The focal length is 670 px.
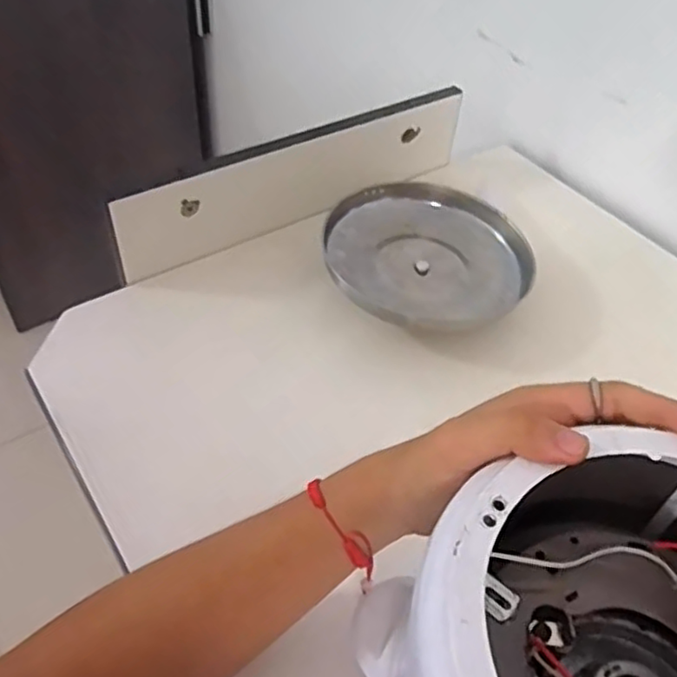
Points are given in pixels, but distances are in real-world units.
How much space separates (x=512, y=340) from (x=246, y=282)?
0.799 ft

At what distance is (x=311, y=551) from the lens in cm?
35.1

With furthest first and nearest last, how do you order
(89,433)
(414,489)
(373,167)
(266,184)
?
(373,167) > (266,184) > (89,433) > (414,489)

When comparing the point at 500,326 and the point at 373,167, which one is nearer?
the point at 500,326

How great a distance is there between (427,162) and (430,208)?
0.430ft

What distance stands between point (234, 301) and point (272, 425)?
125 mm

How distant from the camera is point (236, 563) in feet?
1.174

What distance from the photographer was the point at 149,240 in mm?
590

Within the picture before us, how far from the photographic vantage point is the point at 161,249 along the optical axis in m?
0.604

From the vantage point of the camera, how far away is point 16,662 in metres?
0.352

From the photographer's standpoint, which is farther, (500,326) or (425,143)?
(425,143)

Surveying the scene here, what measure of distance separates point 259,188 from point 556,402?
1.264 ft

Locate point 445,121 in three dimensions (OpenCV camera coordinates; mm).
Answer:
(115, -234, 717)

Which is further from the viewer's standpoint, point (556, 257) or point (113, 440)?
point (556, 257)

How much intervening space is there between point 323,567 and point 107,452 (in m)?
0.245

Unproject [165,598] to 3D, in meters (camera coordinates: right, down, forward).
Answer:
(-0.092, 0.139, 0.355)

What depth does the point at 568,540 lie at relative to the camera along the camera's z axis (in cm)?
34.4

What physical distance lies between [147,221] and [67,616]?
0.330m

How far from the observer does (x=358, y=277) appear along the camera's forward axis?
1.981 feet

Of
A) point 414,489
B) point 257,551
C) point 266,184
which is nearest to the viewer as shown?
point 414,489

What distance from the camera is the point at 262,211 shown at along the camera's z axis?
25.21 inches

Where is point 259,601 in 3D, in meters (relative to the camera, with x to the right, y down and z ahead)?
(-0.042, 0.138, 0.350)

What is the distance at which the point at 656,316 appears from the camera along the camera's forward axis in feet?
1.974
